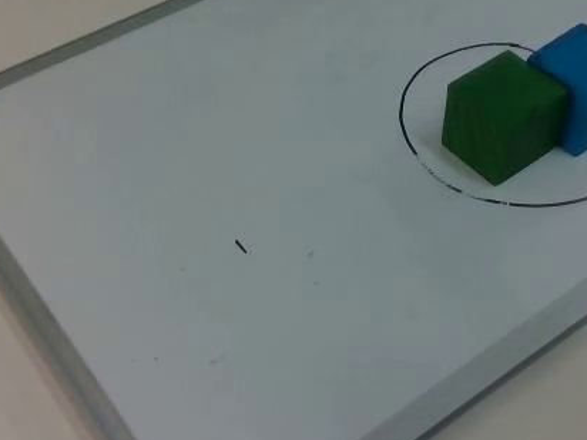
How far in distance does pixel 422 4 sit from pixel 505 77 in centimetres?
16.2

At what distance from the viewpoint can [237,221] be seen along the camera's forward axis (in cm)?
51.9

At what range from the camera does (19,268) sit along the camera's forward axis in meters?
0.506

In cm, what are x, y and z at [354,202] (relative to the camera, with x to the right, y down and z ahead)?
(3.6, -1.0, 52.2)

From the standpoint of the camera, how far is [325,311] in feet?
1.540

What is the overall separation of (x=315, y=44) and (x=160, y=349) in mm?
271

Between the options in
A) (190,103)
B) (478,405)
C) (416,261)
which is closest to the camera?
(478,405)

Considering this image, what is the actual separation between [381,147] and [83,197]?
7.34 inches

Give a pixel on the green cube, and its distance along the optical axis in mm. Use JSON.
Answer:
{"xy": [505, 114], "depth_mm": 495}

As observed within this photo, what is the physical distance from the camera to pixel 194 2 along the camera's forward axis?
0.674m

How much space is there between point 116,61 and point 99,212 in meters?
0.146

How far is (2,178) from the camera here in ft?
1.828

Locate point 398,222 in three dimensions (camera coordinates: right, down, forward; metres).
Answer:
(0.061, 0.002, 0.509)

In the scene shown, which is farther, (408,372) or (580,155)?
(580,155)

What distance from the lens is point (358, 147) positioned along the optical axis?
554mm

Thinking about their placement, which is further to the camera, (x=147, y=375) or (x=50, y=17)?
(x=50, y=17)

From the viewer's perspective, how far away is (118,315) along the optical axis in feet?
1.569

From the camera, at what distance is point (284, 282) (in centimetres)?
48.5
